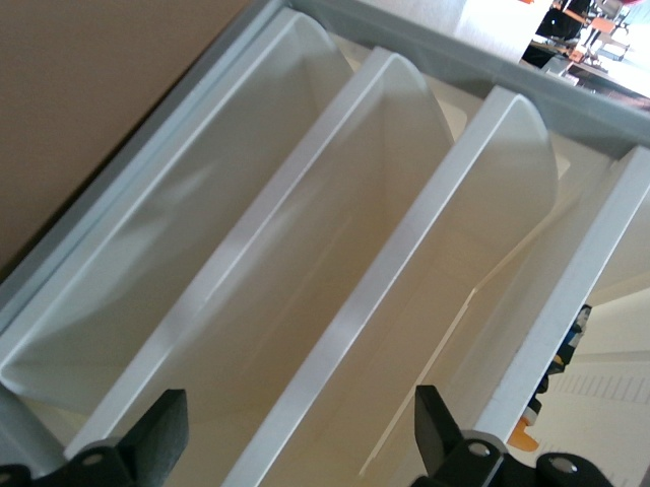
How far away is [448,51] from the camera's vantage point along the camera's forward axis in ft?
0.63

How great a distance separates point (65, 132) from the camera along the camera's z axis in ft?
0.58

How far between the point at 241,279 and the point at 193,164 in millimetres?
73

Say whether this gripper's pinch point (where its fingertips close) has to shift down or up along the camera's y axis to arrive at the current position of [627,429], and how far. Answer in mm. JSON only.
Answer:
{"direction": "down", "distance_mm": 26}

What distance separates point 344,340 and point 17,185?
0.16m

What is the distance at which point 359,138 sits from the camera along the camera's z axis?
0.748ft

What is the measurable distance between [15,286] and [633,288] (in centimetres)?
35.7

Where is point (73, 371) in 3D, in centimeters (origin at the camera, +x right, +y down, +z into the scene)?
(-14.4, 7.0, 22.1)

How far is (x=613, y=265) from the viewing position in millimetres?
249

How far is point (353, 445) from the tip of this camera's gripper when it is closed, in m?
0.34

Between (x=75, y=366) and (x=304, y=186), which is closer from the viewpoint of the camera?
(x=304, y=186)

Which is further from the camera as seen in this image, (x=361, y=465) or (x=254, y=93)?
(x=361, y=465)

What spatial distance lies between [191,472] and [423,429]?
0.17 metres

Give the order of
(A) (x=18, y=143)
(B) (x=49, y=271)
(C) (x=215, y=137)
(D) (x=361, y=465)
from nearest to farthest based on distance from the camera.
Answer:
(A) (x=18, y=143)
(B) (x=49, y=271)
(C) (x=215, y=137)
(D) (x=361, y=465)

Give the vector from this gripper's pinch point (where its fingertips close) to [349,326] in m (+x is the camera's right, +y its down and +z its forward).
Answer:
(0.019, -0.031, -0.008)

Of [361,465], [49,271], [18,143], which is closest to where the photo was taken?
[18,143]

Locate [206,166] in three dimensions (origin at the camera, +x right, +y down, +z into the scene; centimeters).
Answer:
(-7.0, -4.7, 22.6)

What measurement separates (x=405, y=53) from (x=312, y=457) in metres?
0.42

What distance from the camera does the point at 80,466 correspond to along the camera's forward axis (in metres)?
0.10

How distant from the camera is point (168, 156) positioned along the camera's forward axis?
20.3 cm

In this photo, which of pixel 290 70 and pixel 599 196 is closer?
pixel 599 196

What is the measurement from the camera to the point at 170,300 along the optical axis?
0.876 feet

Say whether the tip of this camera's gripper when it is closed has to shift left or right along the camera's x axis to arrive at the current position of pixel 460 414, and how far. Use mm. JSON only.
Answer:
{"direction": "right", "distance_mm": 67}

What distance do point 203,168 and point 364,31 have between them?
116 mm

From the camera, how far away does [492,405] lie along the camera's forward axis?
142 mm

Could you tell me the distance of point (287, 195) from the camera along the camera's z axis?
0.19 meters

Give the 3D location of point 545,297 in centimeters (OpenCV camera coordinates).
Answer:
(8.6, 2.0, 15.5)
